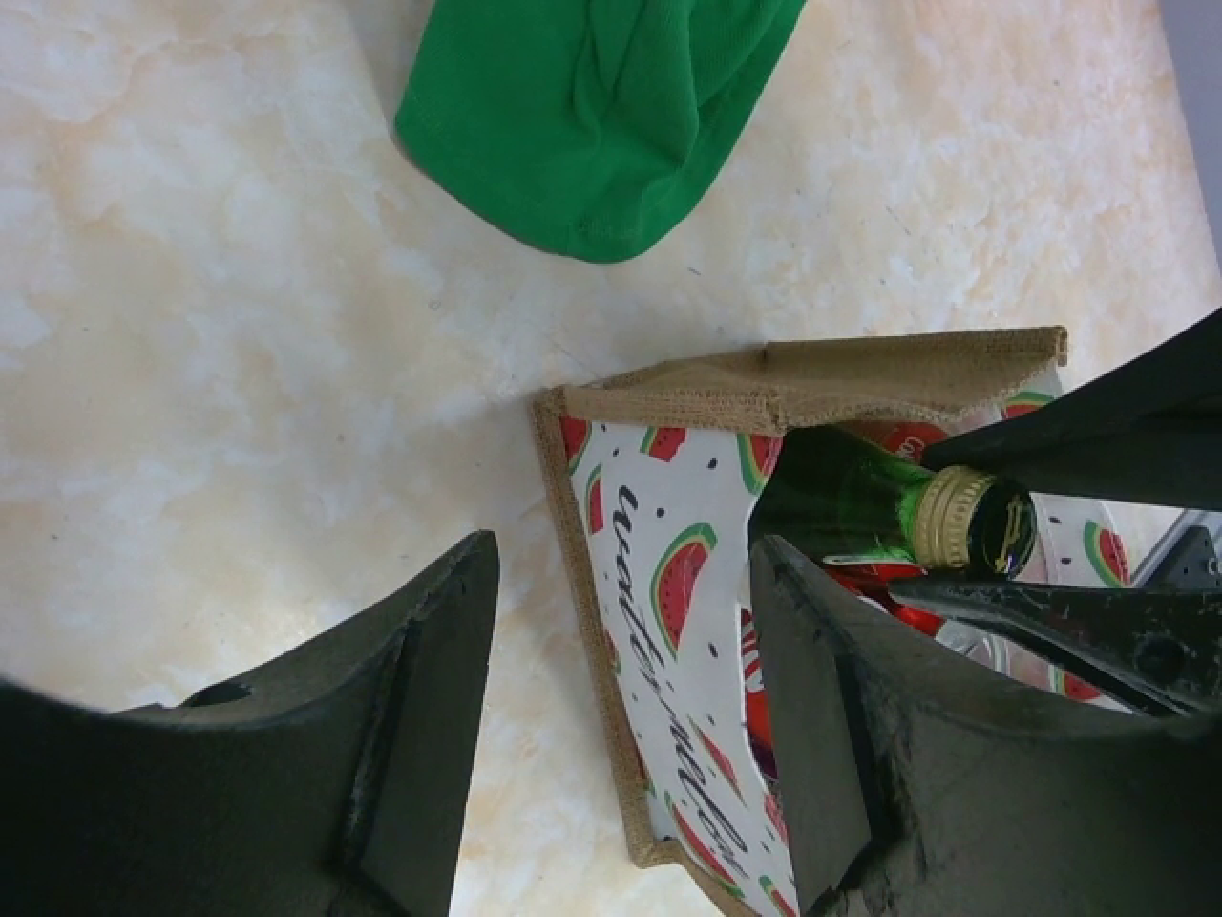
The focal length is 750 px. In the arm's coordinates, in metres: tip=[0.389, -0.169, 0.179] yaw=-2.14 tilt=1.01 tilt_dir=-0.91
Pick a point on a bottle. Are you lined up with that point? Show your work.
Bottle: at (850, 505)
Where the gripper would land, going straight down: (436, 529)
Gap right in the picture ~ 0.075 m
Gap up in the picture ~ 0.010 m
Picture right, in the arm's axes = (cos(yaw), sin(yaw)) = (cos(-2.14), sin(-2.14)) = (-0.539, -0.842)
Picture up, in the arm's axes = (-sin(yaw), cos(yaw)) = (0.842, -0.539)
Move = gap right * picture right + gap up * picture up = 0.075 * (-0.539, -0.842) + 0.010 * (0.842, -0.539) = (-0.032, -0.069) m
Goal = tip + move = (0.389, -0.169) + (-0.032, -0.069) = (0.357, -0.238) m
Distance to move = sqrt((-0.032)**2 + (-0.069)**2) = 0.076 m
Lined up (within 0.02 m)? 0.076 >= 0.02, so no
